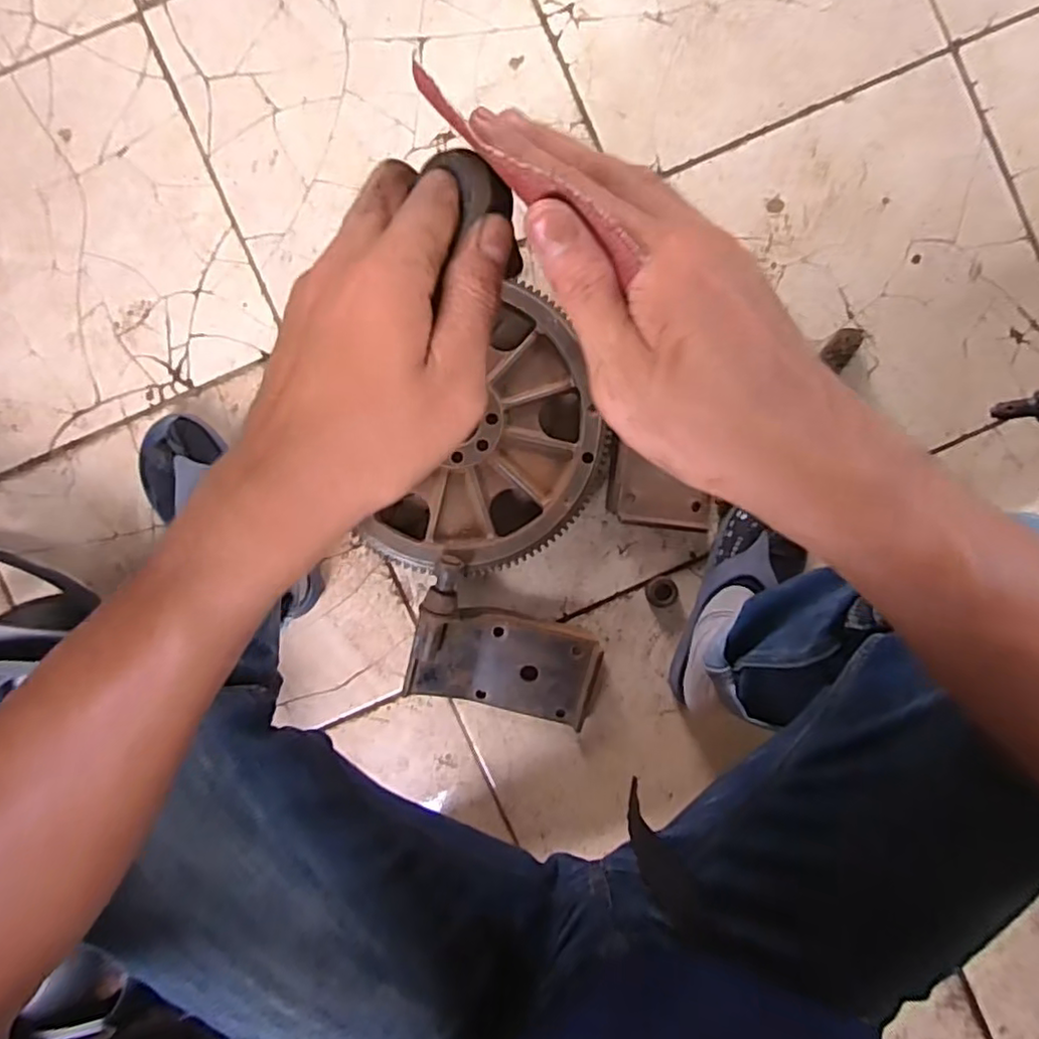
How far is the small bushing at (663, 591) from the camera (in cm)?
72.1
